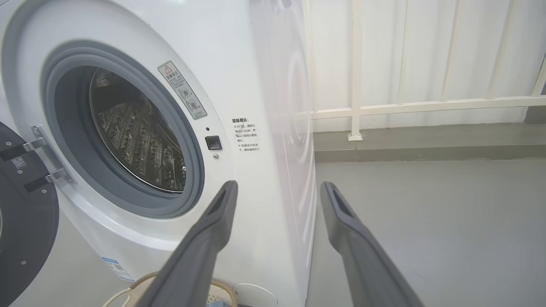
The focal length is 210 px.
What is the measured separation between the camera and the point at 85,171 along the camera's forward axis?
0.439m

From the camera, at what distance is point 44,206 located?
1.389 feet

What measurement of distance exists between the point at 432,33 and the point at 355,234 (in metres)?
1.188

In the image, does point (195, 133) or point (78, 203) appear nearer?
point (195, 133)

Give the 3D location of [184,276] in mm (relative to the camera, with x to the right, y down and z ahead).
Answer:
(-26, 31, 61)

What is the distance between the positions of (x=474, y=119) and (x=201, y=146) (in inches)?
54.28

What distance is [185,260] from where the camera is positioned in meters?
0.065

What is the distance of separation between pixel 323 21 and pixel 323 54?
13.7 centimetres

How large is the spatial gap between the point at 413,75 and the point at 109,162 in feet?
4.002

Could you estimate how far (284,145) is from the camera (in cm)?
32.2

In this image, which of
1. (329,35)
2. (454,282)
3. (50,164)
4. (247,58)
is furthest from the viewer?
(329,35)

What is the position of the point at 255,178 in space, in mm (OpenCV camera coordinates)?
(-24, 12, 304)

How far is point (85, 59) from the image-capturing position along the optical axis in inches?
11.62

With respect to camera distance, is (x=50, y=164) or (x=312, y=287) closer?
(x=50, y=164)

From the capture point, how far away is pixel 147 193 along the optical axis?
0.497 meters

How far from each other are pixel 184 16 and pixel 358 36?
36.80 inches

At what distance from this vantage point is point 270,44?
25.2cm

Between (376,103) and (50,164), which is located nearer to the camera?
(50,164)

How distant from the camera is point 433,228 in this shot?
65.5 centimetres

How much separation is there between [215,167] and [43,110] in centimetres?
36.1

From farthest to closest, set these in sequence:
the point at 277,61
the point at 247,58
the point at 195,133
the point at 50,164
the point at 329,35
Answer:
1. the point at 329,35
2. the point at 50,164
3. the point at 195,133
4. the point at 277,61
5. the point at 247,58

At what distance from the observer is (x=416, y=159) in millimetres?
984

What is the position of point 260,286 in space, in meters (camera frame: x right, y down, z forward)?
(-0.024, 0.253, 0.454)
